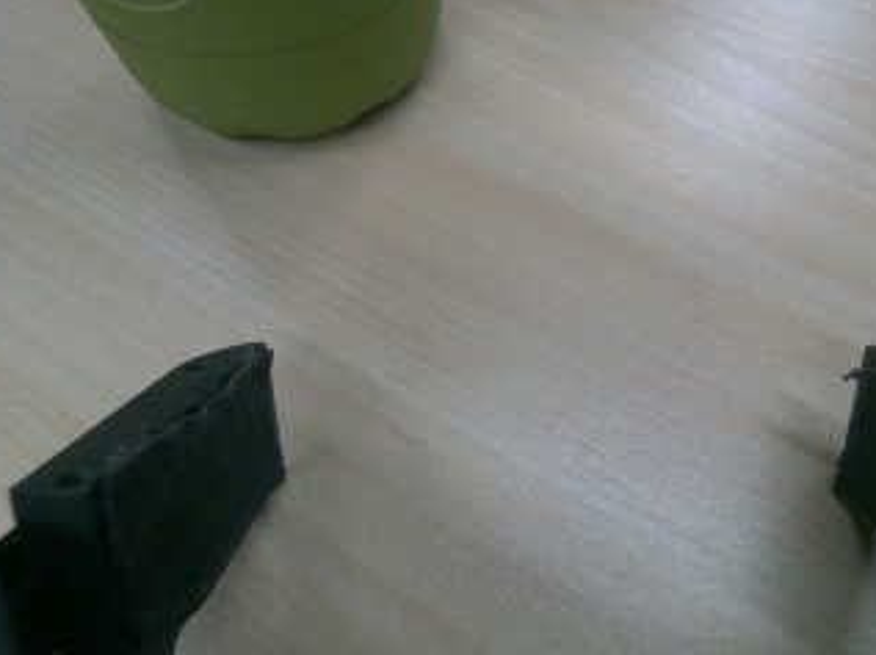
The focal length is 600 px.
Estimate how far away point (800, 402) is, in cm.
10.5
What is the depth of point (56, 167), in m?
0.13
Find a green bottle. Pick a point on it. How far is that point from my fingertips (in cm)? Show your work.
Where the fingertips would meet: pixel (552, 358), depth ≈ 11.2 cm
Green bottle: pixel (266, 64), depth ≈ 10.6 cm
Ahead = object depth - fingertip depth = 10.6 - 11.2 = -0.6 cm
Right of the fingertips ≈ -5.1 cm
Down from the fingertips ≈ -5.3 cm
Total distance = sqrt(ahead^2 + right^2 + down^2) = sqrt((-0.6)^2 + (-5.1)^2 + (-5.3)^2) = 7.4 cm
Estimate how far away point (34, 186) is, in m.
0.12
